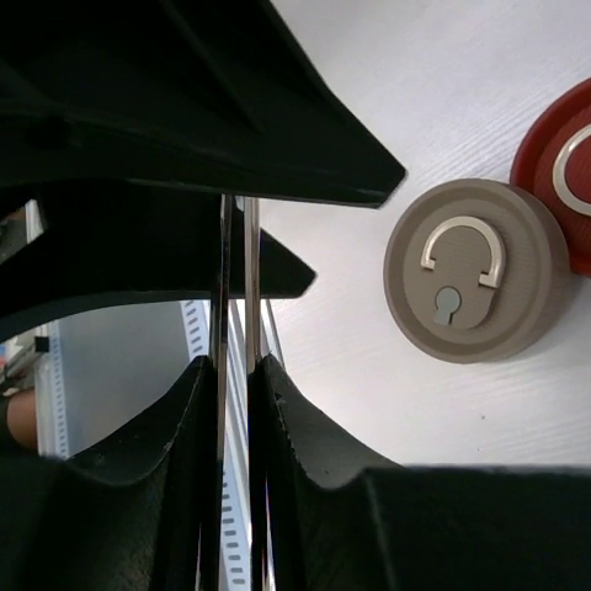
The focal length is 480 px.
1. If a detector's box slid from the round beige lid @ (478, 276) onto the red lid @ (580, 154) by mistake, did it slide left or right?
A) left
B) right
B) right
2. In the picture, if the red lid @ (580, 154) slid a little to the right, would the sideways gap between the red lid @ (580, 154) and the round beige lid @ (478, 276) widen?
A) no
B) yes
B) yes
